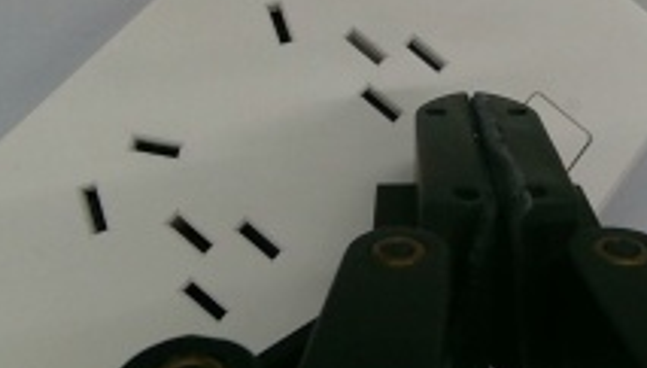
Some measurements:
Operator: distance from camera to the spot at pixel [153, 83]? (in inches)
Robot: That's 4.7 inches.
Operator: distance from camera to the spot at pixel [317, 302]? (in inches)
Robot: That's 4.4 inches.
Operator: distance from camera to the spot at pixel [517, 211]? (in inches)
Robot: That's 3.0 inches.
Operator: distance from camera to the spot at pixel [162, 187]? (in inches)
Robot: That's 4.5 inches.
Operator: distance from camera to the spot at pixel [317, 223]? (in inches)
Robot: That's 4.4 inches.
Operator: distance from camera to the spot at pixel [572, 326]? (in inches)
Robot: That's 2.8 inches.
